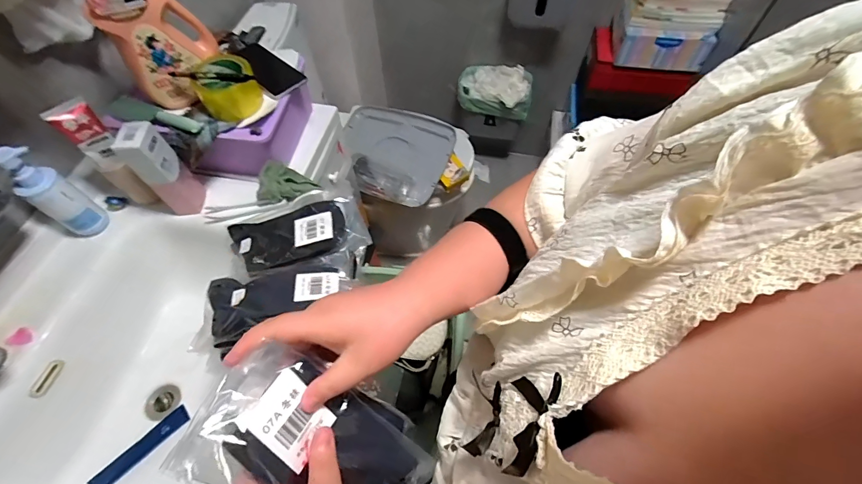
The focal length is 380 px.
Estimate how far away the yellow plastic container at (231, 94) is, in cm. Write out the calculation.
Edges: (211, 57), (245, 119)
Physical size ≈ 12.4 cm
Size in the image = √((245 − 211)² + (119 − 57)²) = 71 px
Distance from the camera = focal length × physical size / size in the image = 380 × 12.4 / 71 = 66.4 cm
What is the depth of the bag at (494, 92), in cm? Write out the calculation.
Edges: (457, 92), (531, 92)
Physical size ≈ 28.1 cm
Size in the image = 531 − 457 = 74 px
Distance from the camera = focal length × physical size / size in the image = 380 × 28.1 / 74 = 144.3 cm
